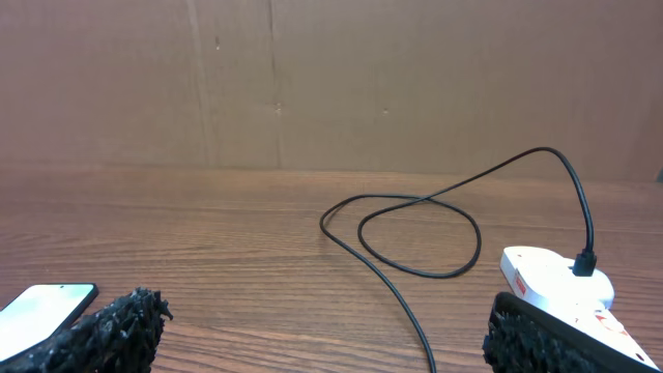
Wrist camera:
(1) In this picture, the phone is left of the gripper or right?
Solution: left
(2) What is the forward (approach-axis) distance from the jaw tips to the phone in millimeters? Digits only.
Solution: 170
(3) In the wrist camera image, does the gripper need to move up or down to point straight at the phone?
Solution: down
